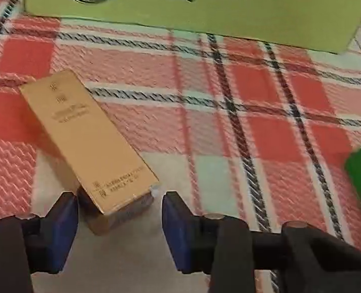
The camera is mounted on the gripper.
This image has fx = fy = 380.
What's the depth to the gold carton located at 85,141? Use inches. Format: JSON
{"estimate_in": 6.3}
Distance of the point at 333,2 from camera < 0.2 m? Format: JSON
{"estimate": false}
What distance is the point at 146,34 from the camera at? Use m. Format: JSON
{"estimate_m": 0.256}
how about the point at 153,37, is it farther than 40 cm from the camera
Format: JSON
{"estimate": false}
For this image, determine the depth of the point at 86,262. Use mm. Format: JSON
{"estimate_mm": 151}
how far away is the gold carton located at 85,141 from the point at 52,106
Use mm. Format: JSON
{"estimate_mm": 25}
